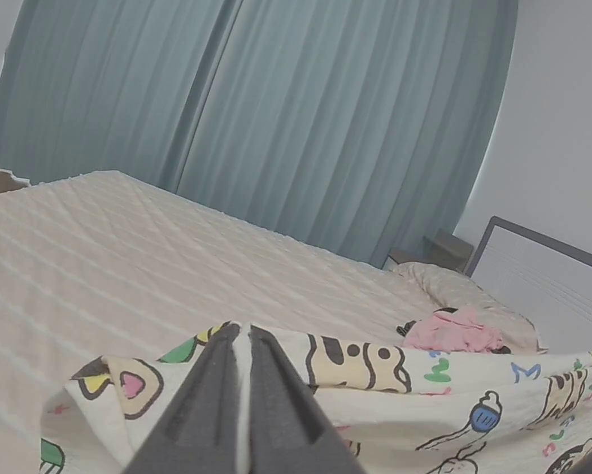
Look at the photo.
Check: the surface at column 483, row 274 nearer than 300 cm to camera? Yes.
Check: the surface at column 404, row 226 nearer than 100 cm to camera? No.
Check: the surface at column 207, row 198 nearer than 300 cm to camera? Yes.
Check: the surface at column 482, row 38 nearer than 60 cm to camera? No.
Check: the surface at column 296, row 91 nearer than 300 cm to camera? Yes.
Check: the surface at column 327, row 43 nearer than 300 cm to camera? Yes.
